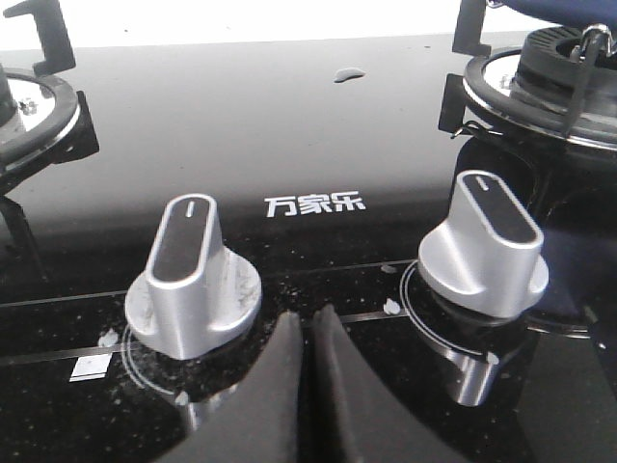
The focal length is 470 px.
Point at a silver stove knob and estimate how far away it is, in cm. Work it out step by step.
Location: (480, 259)
Endpoints: (461, 305), (518, 200)
Size in pixels = sqrt((518 - 461)**2 + (305 - 200)**2) = 119 px
Actual size ~ 3.9 cm
Distance from the camera = focal length * actual size / size in pixels = 470 * 3.9 / 119 = 15.4 cm
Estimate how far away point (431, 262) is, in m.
0.164
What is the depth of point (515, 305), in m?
0.151
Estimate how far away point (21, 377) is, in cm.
15.2
